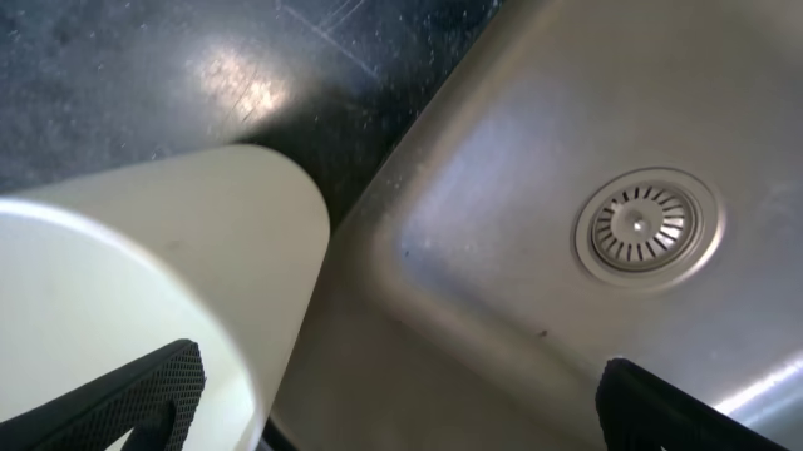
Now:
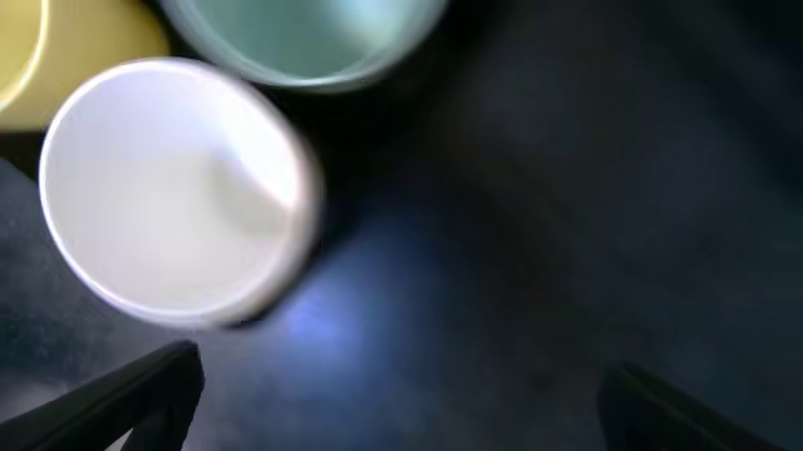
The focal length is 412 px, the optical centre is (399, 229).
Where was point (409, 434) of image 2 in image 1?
out of view
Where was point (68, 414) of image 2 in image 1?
on the gripper
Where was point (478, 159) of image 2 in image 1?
out of view
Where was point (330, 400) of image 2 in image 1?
out of view
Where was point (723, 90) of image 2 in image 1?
out of view
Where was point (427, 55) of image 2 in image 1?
out of view
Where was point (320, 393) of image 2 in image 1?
out of view
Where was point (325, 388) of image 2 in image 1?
out of view
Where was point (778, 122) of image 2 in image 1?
out of view
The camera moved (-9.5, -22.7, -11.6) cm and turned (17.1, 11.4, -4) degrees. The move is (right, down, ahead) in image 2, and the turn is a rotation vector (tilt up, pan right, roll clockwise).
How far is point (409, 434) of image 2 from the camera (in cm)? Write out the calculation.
Same point in image 1: out of view, so can't triangulate
Depth ≈ 22.9 cm
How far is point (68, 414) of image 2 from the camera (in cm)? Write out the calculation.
Same point in image 1: it moves with the camera, so can't triangulate
Depth ≈ 6.6 cm
